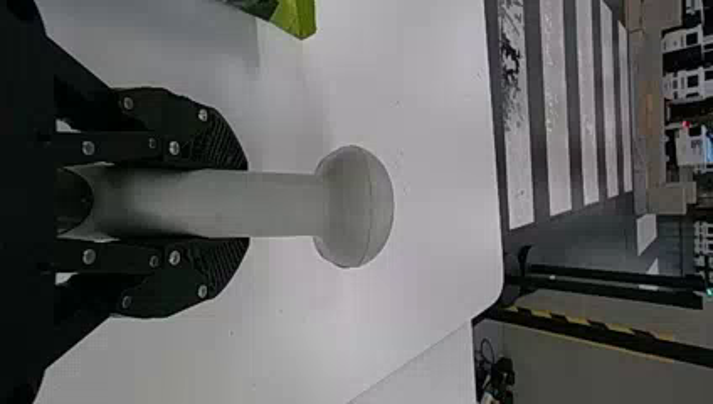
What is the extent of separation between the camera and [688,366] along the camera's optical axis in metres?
1.621

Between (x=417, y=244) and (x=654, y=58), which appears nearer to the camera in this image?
(x=417, y=244)

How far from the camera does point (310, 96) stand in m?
0.299

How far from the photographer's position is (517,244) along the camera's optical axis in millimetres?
2378

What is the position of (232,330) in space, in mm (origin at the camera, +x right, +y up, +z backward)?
(-89, -89, -250)

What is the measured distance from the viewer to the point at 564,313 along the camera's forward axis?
79.94 inches

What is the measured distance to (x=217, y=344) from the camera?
9.55 inches

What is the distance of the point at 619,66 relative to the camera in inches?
186.50

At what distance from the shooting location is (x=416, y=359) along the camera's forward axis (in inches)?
17.02

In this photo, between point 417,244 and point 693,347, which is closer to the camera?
point 417,244

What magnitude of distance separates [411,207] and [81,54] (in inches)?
11.63

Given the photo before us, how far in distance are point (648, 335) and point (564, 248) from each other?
4.507ft

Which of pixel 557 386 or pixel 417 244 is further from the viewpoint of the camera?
pixel 557 386

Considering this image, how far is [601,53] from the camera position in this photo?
402.1cm

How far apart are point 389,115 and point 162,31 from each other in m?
0.210

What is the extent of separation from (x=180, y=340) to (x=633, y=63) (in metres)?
6.845

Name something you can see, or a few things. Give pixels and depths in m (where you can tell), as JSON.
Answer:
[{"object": "green bag", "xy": [296, 15], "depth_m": 0.245}, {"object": "scanner", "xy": [353, 207]}]

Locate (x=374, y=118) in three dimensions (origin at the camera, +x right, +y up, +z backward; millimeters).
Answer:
(11, 79, -353)
